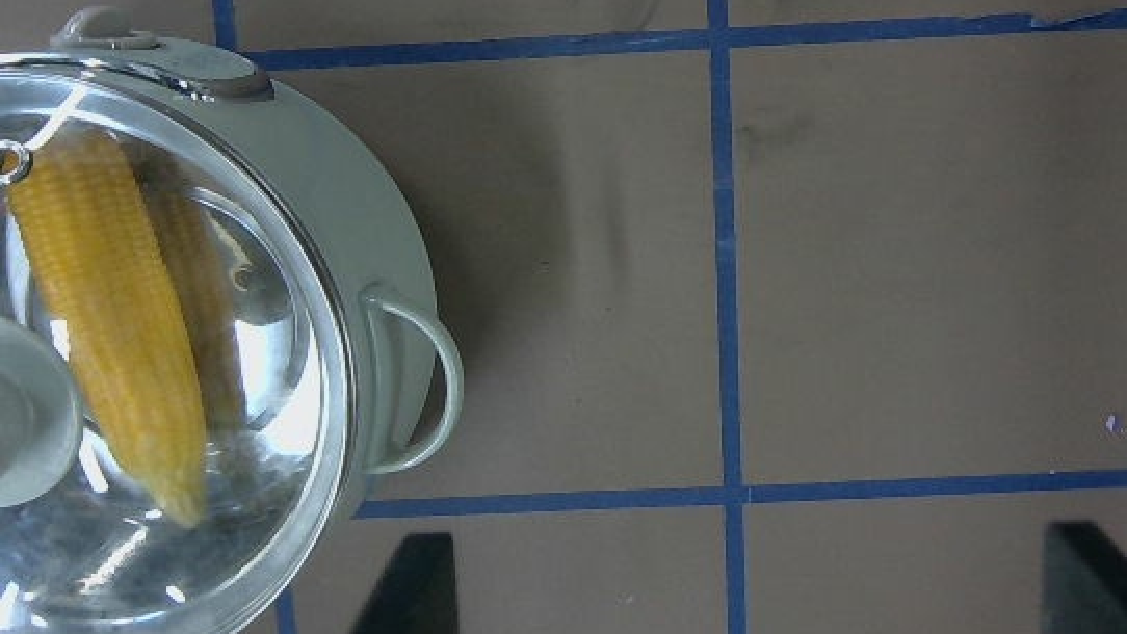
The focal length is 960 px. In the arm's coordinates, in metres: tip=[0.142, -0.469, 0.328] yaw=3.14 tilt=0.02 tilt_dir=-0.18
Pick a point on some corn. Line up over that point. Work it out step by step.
Corn: at (86, 227)
Spot straight below the gripper: (711, 248)
Error right in the picture ~ -0.257 m
Error up in the picture ~ 0.028 m
Picture right, in the arm's axes = (cos(yaw), sin(yaw)) = (cos(3.14), sin(3.14)) = (-1.000, 0.002)
Picture up, in the arm's axes = (-sin(yaw), cos(yaw)) = (-0.002, -1.000)
Move = error right * picture right + error up * picture up = -0.257 * (-1.000, 0.002) + 0.028 * (-0.002, -1.000) = (0.257, -0.029) m
Goal = tip + move = (0.142, -0.469) + (0.257, -0.029) = (0.399, -0.498) m
Length of the move = sqrt(0.257**2 + (-0.029)**2) = 0.259 m
Lined up to begin with (within 0.02 m)? 0.259 >= 0.02, so no
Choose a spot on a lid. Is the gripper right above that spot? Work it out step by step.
Lid: at (173, 497)
Spot straight below the gripper: (711, 248)
Error right in the picture ~ -0.223 m
Error up in the picture ~ -0.084 m
Picture right, in the arm's axes = (cos(yaw), sin(yaw)) = (cos(3.14), sin(3.14)) = (-1.000, 0.002)
Picture up, in the arm's axes = (-sin(yaw), cos(yaw)) = (-0.002, -1.000)
Move = error right * picture right + error up * picture up = -0.223 * (-1.000, 0.002) + (-0.084) * (-0.002, -1.000) = (0.223, 0.084) m
Goal = tip + move = (0.142, -0.469) + (0.223, 0.084) = (0.365, -0.385) m
Length of the move = sqrt(0.223**2 + 0.084**2) = 0.238 m
Lined up (within 0.02 m)? 0.238 >= 0.02, so no
